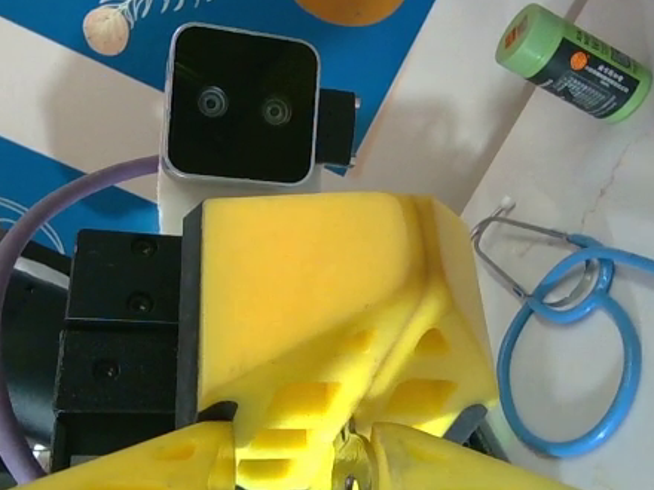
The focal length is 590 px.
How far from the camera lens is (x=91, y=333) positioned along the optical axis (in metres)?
0.137

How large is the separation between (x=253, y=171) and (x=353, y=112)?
4.0 centimetres

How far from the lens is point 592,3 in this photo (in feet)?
1.952

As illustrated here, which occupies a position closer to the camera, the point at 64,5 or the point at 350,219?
the point at 350,219

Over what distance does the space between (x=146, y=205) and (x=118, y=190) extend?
0.037 m

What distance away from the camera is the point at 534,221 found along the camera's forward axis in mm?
528

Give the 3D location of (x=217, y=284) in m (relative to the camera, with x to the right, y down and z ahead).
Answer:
(-0.017, 0.006, 0.089)

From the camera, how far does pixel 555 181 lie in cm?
52.6

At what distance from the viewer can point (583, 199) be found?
47.6 cm

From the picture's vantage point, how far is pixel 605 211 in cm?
44.6

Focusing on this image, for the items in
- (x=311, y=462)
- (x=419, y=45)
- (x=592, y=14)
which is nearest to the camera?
(x=311, y=462)

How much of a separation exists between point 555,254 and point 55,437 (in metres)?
0.428

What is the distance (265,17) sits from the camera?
62.8 cm

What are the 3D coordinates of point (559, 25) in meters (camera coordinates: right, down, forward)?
(0.171, -0.161, 0.436)

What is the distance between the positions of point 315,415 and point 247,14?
0.608 meters

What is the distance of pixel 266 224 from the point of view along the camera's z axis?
0.088m

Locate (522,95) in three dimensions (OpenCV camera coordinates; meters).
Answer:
(0.222, -0.170, 0.674)

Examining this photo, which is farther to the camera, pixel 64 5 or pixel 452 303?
pixel 64 5

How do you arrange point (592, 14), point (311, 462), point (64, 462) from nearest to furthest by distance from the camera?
point (311, 462), point (64, 462), point (592, 14)

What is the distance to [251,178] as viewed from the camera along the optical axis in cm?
16.5

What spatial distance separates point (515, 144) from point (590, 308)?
0.843 ft

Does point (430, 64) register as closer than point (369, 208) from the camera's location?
No

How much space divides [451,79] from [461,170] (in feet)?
0.353
